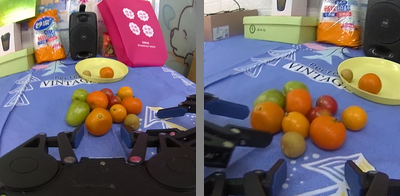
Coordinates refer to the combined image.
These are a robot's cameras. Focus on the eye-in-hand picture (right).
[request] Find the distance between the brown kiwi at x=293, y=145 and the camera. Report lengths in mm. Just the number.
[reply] 181
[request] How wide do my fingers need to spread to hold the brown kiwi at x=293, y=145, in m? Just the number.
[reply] 0.026
